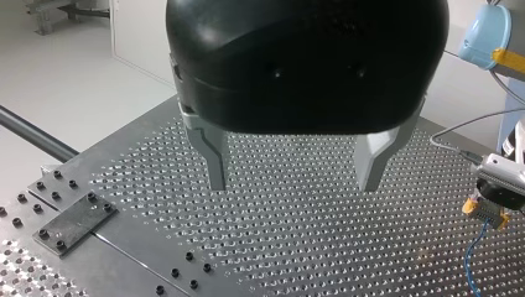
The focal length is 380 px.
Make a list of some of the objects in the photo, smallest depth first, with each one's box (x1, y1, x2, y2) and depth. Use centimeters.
- metal connecting plate: [32, 193, 116, 256]; 49.9 cm
- metal connecting plate: [59, 98, 525, 297]; 61.6 cm

